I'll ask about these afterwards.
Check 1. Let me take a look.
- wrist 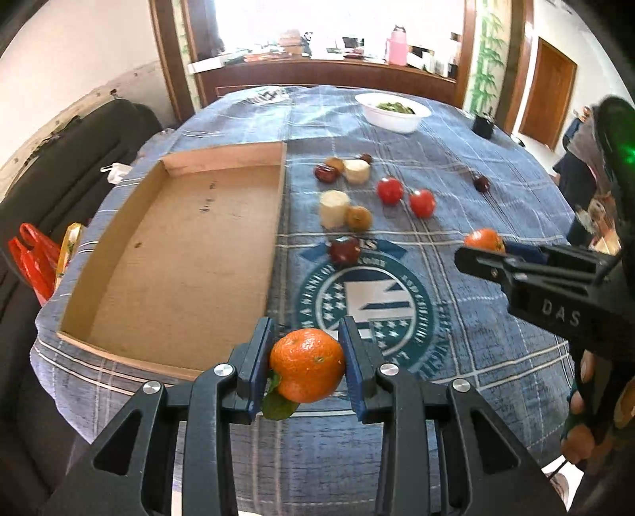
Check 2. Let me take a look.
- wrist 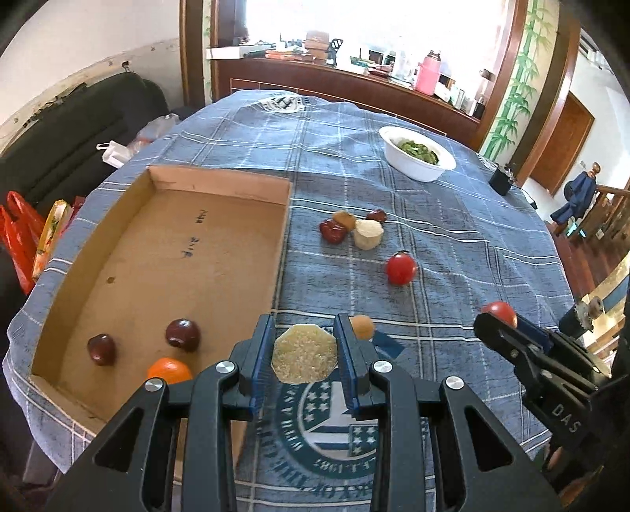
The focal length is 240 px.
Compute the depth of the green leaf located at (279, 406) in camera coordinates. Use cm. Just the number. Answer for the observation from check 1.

9.2

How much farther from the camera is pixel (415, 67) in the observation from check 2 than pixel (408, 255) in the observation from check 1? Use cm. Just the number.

35.8

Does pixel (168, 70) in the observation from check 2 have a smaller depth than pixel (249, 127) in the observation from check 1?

No

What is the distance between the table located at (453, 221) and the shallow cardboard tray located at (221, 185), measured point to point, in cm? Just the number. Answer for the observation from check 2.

33.7

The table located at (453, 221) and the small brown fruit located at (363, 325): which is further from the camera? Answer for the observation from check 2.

table

